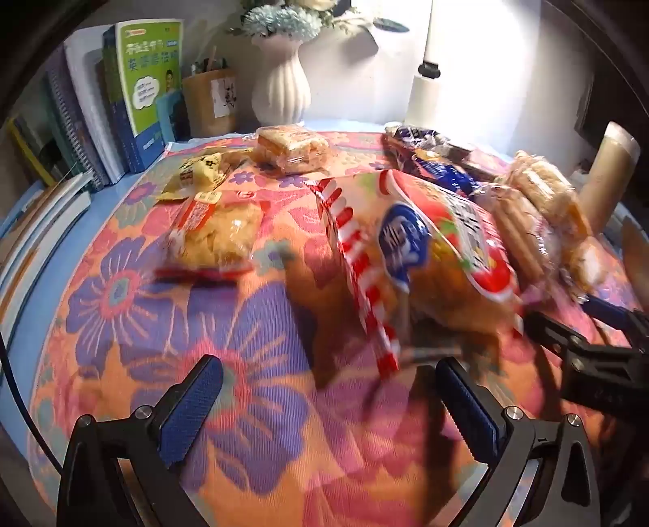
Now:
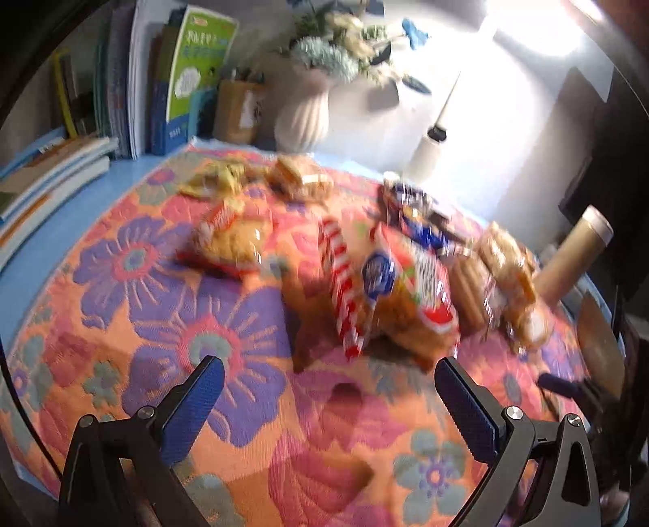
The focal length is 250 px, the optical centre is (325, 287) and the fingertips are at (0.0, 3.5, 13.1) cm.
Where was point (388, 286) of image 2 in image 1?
[421, 252]
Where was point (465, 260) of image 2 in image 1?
[506, 198]
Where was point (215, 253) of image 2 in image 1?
[193, 260]
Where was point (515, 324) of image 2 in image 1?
[570, 267]
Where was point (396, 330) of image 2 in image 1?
[443, 310]
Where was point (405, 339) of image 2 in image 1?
[457, 320]
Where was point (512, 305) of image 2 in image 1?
[564, 244]
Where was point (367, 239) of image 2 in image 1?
[377, 195]
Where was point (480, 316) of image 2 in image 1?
[537, 266]
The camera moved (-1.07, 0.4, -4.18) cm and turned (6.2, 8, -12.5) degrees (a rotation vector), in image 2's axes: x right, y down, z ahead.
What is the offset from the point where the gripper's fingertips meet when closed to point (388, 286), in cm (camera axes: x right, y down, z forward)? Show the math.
Same point in image 1: (421, 252)
Lens distortion: small
Without the rotation = (421, 252) rotated by (-6.2, -8, 12.5) degrees = (385, 297)
Parallax in y = 297 − 286 = 11 px
Pixels from centre = 297 − 287 = 10 px
Depth = (focal length × move down − pixels from centre × move ahead) ÷ parallax = (250 × 0.4 − 10 × (-4.18)) ÷ 11 = (100 − (-41.8)) ÷ 11 = 141.8 ÷ 11 = 12.9 cm
Right of the camera = (x − centre x) × depth ÷ focal length = (388 − 325) × 12.9 ÷ 250 = 3.3 cm
Down from the camera = (y − centre y) × depth ÷ focal length = (286 − 287) × 12.9 ÷ 250 = -0.1 cm
From the fingertips = (right, down, depth) − fingertips = (3.3, -0.1, 12.9) − (0.0, 3.5, 13.1) = (3.3, -3.6, -0.2) cm
Would the fingertips close on that exact spot? no
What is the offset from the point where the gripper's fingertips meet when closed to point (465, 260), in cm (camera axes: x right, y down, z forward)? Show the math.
Same point in image 1: (506, 198)
Lens distortion: too large to triangulate
Depth by eye ≈ 18.3 cm
Right of the camera ≈ 11.5 cm
Down from the camera ≈ -2.2 cm
From the fingertips = (right, down, depth) − fingertips = (11.5, -2.2, 18.3) − (0.0, 3.5, 13.1) = (11.5, -5.7, 5.2) cm
Would the fingertips close on that exact spot? no
